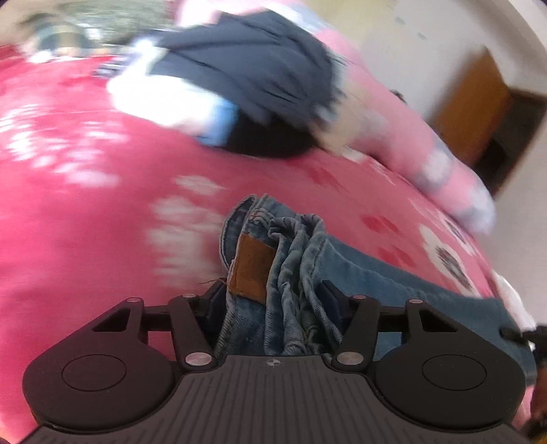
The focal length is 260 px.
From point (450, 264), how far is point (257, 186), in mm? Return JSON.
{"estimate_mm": 509}
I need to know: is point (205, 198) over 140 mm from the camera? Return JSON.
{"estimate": true}
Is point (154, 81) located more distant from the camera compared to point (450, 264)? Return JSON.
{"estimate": false}
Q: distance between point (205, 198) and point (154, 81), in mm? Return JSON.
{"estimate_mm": 190}
